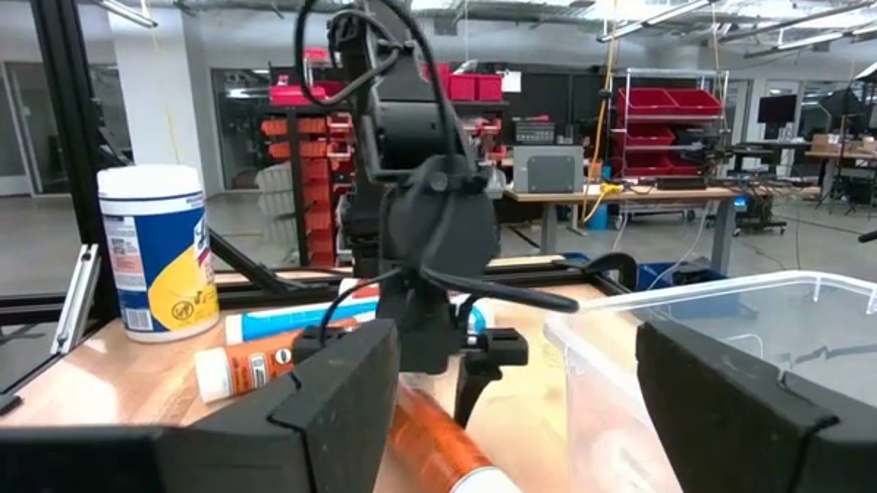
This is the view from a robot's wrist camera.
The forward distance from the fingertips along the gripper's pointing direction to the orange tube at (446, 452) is 148 mm.
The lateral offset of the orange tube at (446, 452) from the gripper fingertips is 28 mm to the left.
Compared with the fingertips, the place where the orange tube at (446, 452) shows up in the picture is lower.
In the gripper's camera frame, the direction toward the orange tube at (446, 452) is down.
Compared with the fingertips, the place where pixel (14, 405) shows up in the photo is lower.
